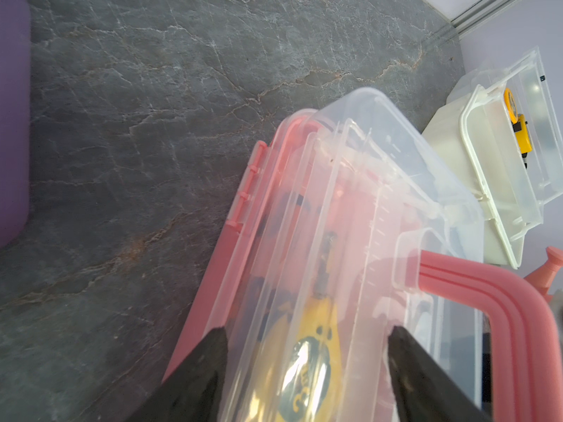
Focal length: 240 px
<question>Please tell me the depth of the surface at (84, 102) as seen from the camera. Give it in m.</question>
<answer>0.157</answer>
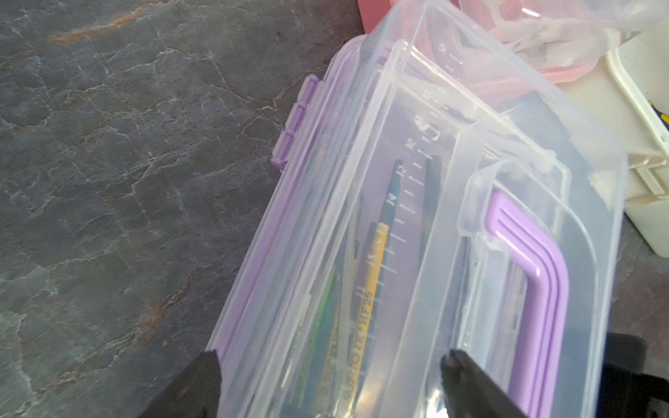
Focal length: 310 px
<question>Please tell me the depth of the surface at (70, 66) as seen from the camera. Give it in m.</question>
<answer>0.179</answer>
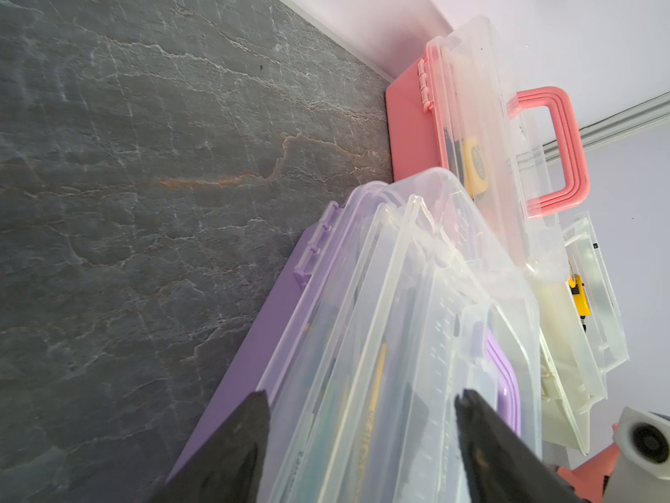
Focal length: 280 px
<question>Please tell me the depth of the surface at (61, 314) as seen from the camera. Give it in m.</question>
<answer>0.141</answer>
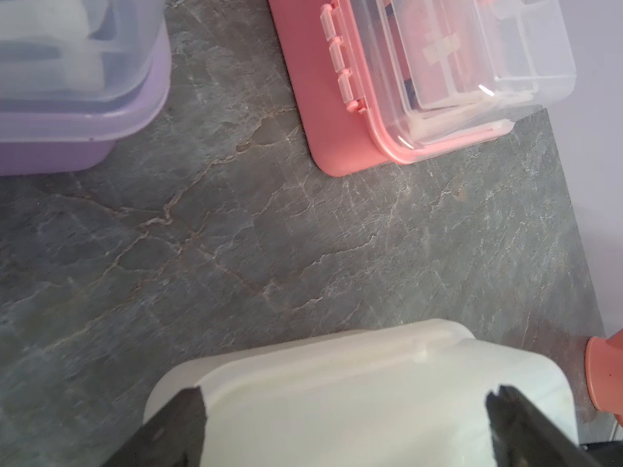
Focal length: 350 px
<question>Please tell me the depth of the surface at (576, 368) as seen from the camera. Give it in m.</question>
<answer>0.451</answer>
